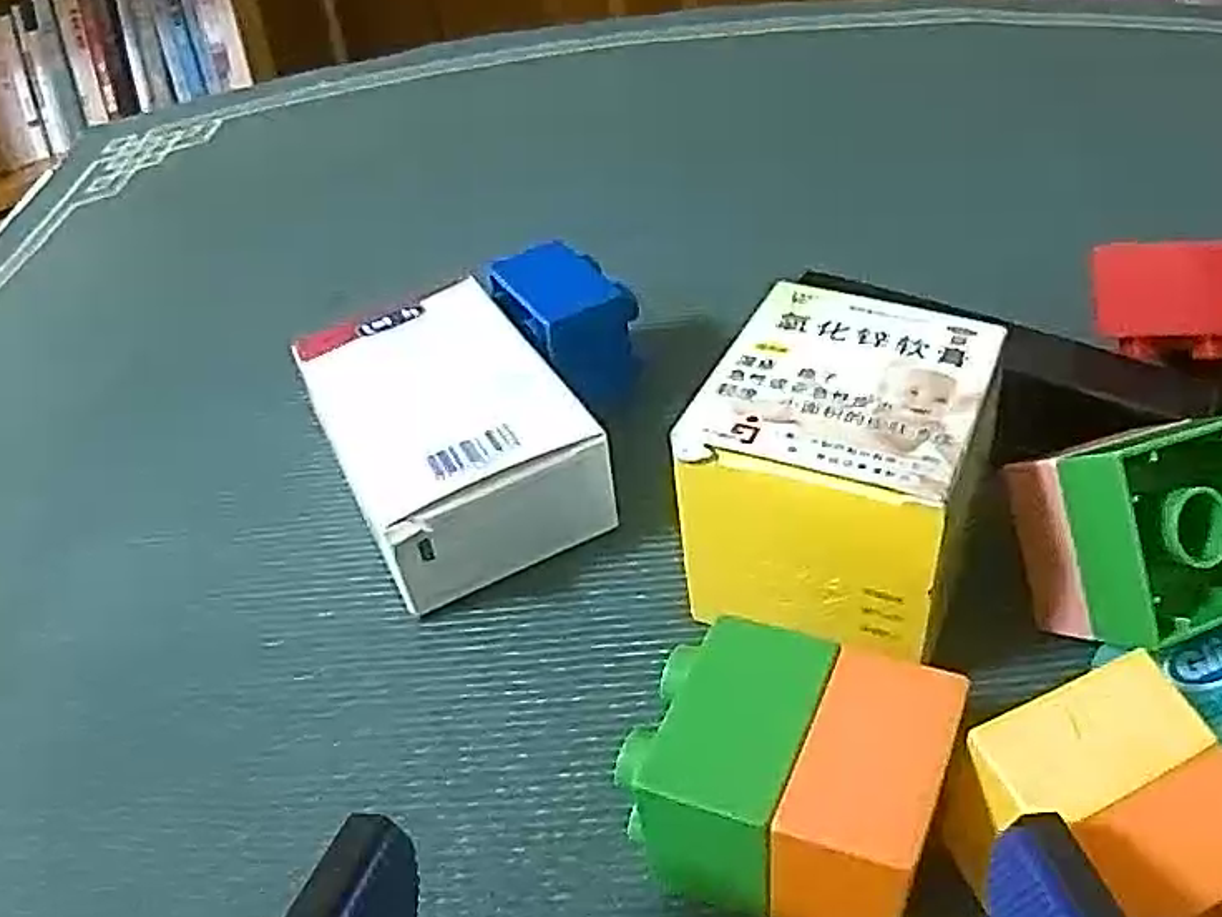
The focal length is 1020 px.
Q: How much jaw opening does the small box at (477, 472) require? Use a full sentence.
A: The physical width of the small box at (477, 472) comes out to 46 millimeters.
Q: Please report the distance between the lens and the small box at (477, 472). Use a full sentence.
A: The camera is separated from the small box at (477, 472) by 183 millimeters.
